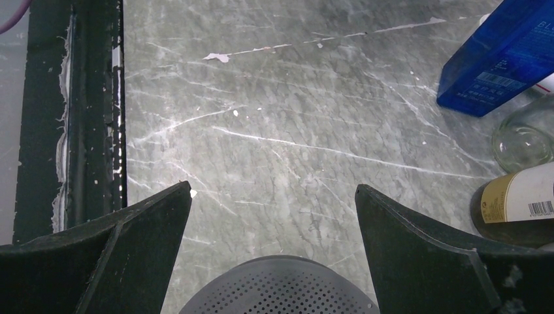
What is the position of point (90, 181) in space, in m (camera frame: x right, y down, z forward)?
(-0.217, 0.029, 0.318)

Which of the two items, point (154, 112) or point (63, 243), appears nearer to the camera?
point (63, 243)

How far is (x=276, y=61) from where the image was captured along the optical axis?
0.363 m

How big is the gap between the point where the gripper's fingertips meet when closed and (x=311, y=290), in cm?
12.0

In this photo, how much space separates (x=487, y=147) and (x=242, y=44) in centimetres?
32.5

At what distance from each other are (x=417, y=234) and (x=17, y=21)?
533 millimetres

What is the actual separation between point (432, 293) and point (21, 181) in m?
0.412

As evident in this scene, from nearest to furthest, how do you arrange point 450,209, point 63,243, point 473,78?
1. point 63,243
2. point 473,78
3. point 450,209

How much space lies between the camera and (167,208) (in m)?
0.121

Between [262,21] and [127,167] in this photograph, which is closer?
[127,167]

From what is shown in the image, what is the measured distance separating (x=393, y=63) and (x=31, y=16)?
48.7cm

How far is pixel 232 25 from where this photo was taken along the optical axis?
14.94 inches

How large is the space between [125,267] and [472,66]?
33.0cm

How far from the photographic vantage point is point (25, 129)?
333mm

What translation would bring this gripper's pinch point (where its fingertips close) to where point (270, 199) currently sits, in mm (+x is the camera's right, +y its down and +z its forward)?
(-7, 30, 163)

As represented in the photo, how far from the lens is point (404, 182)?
317 mm

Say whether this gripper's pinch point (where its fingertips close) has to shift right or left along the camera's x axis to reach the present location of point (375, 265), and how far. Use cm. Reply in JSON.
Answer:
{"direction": "right", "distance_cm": 4.4}

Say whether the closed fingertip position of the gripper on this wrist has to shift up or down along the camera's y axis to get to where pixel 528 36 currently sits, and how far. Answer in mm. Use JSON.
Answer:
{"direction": "up", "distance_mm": 113}

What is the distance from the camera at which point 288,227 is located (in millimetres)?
304

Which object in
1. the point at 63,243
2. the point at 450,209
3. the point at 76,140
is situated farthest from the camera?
the point at 76,140

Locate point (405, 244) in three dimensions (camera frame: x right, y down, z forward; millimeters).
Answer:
(38, 28, 88)

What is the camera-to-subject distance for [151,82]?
1.167 feet

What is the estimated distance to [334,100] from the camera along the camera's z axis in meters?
0.347

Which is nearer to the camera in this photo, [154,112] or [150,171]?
[150,171]

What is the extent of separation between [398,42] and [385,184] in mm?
192

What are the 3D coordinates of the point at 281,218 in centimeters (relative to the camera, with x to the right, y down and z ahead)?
(-0.1, 6.8, 30.7)

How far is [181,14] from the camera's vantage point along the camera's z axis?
1.264ft
